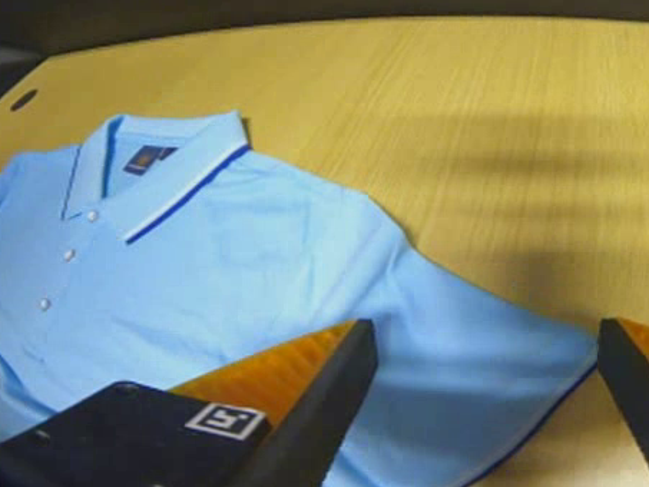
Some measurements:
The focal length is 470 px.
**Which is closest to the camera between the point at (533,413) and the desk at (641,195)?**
It's the point at (533,413).

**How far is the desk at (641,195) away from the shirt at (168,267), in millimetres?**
approx 280 millimetres

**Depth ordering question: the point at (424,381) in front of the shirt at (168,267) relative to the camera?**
Yes.

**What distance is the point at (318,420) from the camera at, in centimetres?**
Somewhere near 10.7 centimetres.

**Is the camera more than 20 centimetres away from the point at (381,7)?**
Yes.

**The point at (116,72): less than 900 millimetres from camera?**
Yes.

